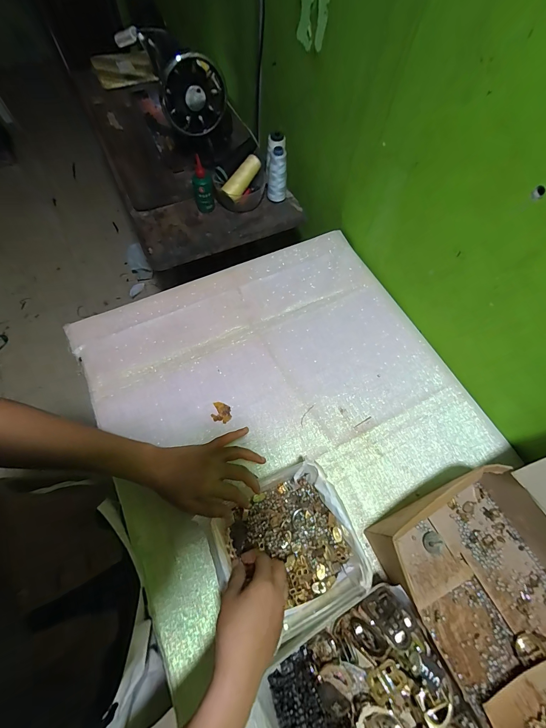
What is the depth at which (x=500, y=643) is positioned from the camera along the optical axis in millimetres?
391

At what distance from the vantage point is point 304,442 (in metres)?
0.502

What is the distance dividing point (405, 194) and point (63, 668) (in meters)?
0.692

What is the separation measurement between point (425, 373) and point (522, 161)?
1.068 feet

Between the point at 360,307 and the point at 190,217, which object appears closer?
the point at 360,307

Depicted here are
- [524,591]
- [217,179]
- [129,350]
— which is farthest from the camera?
[217,179]

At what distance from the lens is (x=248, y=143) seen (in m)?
0.679

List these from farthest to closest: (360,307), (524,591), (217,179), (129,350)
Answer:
(217,179) → (360,307) → (129,350) → (524,591)

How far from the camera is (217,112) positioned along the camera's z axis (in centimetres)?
64.1

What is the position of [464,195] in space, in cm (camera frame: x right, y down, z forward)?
(26.4, -23.2, 41.6)

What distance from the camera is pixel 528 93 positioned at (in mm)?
312

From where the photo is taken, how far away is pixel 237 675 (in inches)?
10.51

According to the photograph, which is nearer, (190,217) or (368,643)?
(368,643)

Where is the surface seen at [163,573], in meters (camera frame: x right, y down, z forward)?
(-0.153, 0.290, 0.420)

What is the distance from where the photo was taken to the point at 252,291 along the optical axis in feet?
2.030

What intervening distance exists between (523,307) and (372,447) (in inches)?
11.36

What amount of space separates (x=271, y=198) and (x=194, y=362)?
447 millimetres

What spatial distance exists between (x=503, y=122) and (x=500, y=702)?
26.26 inches

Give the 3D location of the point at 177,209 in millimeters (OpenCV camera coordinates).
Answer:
(-224, -361, 706)

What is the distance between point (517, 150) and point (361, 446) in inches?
16.94

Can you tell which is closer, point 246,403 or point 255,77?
point 246,403

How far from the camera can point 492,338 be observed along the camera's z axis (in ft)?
1.508

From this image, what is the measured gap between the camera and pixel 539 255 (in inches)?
14.06
